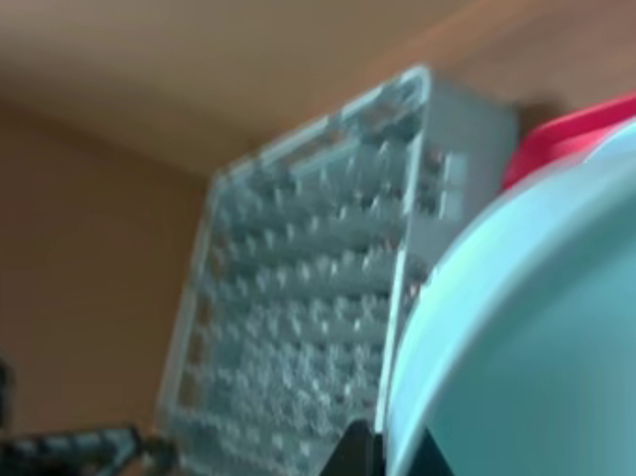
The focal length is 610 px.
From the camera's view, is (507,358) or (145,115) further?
(145,115)

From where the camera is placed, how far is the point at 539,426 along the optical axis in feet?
0.410

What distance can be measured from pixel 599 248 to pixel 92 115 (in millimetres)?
1128

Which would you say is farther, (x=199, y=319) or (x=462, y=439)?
(x=199, y=319)

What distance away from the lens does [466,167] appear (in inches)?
19.30

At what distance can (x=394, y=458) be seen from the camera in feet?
0.244

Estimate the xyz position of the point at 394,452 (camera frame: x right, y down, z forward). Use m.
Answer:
(0.010, 0.027, 0.075)

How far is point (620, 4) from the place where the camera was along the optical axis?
0.452 meters

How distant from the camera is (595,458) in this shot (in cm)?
13.0

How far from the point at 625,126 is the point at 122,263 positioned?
3.028 ft

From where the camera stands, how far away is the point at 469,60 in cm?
60.6

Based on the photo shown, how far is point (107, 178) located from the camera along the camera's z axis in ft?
3.738

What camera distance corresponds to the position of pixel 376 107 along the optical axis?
553mm

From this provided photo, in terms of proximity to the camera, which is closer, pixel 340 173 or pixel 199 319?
pixel 340 173

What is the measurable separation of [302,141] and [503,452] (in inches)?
22.46

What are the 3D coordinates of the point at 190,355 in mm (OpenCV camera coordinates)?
(-162, 152, 816)

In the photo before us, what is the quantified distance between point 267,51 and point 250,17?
70 millimetres

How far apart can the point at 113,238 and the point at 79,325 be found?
0.159m

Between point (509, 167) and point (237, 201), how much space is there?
1.344 feet

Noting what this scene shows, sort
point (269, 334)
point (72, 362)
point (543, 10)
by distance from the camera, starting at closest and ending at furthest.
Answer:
point (543, 10)
point (269, 334)
point (72, 362)

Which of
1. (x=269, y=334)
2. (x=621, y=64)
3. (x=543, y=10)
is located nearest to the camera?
(x=621, y=64)

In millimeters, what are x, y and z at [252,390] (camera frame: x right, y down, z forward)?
(-68, 165, 673)

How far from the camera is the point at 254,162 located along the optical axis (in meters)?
0.777
